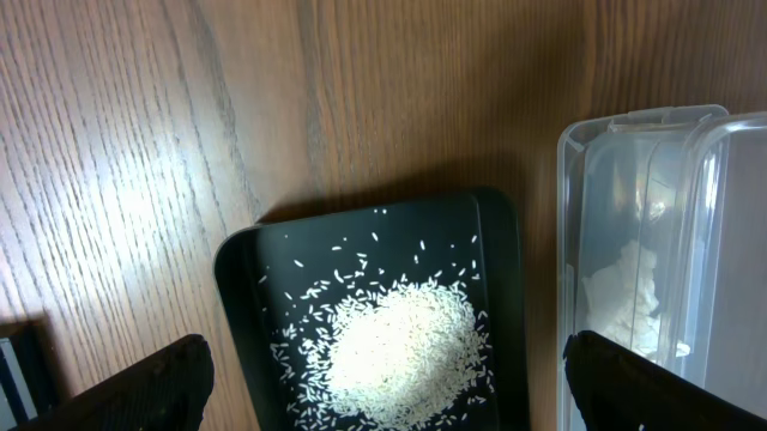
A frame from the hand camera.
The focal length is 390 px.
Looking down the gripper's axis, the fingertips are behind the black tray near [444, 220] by 18.0 cm.
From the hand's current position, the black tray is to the right.
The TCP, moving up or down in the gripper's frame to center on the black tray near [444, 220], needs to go 5.5 cm down.
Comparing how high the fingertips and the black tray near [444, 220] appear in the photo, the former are lower.
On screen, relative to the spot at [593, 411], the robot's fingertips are higher.
